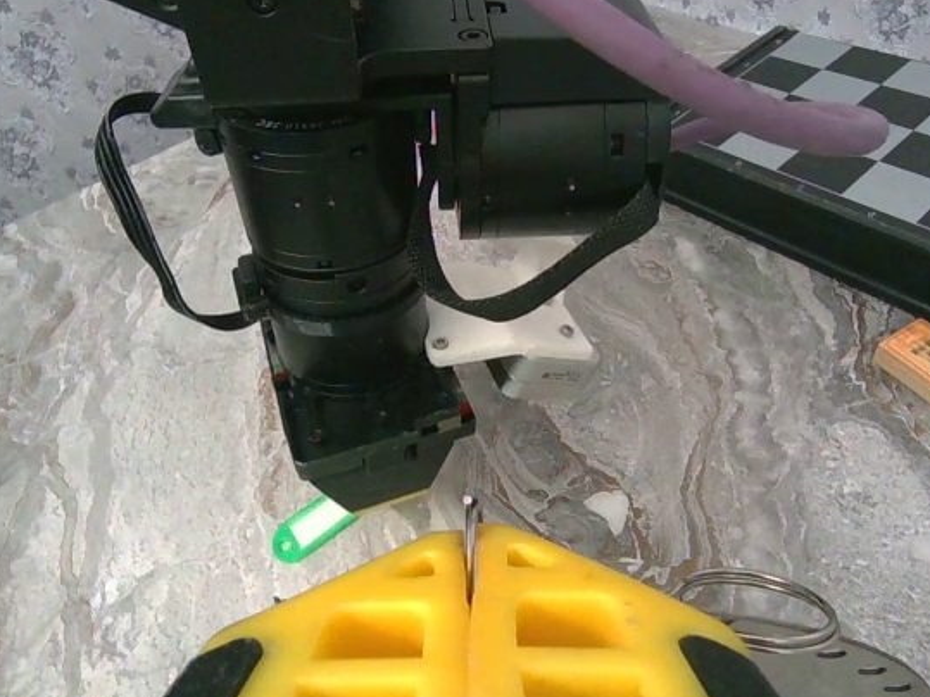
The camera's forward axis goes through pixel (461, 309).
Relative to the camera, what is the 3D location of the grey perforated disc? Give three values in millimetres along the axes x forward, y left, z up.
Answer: (233, -133, -131)
